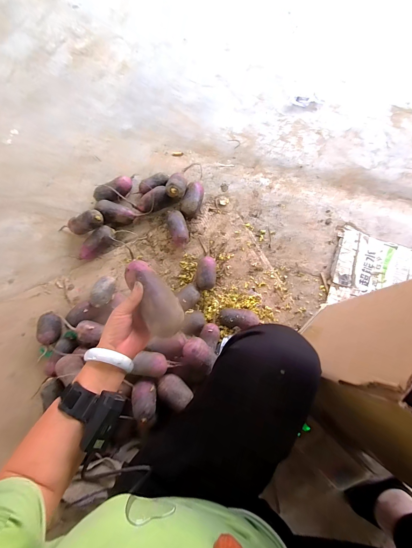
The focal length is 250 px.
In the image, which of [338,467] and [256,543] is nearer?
[256,543]

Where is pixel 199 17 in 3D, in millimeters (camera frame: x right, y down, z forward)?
(-26, -1103, 1075)

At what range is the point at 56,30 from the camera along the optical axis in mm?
1060

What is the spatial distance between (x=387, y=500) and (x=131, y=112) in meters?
1.365

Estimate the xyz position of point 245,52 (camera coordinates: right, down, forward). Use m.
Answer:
(0.163, -0.914, 1.031)

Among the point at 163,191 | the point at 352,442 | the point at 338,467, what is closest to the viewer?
the point at 352,442

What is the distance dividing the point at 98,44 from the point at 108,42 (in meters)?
0.044

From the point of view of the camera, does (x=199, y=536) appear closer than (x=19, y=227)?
Yes

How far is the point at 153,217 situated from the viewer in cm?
85.1

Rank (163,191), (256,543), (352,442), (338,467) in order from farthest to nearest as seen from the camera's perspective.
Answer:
(163,191) → (338,467) → (352,442) → (256,543)

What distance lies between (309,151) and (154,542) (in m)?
1.041

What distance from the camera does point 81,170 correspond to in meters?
0.914

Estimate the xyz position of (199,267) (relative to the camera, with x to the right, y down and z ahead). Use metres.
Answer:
(-0.018, -0.018, 0.737)

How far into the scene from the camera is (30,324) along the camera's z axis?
76.0 centimetres

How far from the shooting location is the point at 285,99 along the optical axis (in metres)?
0.963

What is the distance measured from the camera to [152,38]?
1063mm

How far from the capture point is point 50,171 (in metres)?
0.918

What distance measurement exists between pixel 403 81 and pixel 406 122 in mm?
193

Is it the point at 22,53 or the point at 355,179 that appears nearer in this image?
the point at 355,179

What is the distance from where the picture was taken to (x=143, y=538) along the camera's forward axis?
204 millimetres

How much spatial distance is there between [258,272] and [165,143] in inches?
23.25

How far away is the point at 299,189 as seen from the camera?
0.871m

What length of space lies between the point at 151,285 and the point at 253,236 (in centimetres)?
50.5
